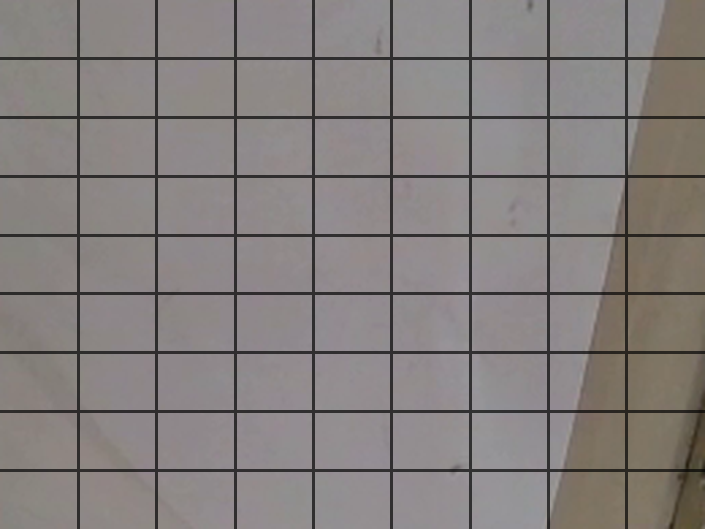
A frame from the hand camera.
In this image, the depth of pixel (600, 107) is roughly 25 cm.
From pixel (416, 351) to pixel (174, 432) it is 6 cm.
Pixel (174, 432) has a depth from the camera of 20 cm.
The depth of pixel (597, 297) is 26 cm.
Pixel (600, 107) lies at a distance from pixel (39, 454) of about 15 cm.
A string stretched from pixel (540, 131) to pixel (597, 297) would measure 4 cm.
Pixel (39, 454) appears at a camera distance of 18 cm.
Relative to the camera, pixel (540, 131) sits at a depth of 24 cm.
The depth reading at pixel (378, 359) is 22 cm.
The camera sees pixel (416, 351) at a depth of 23 cm.
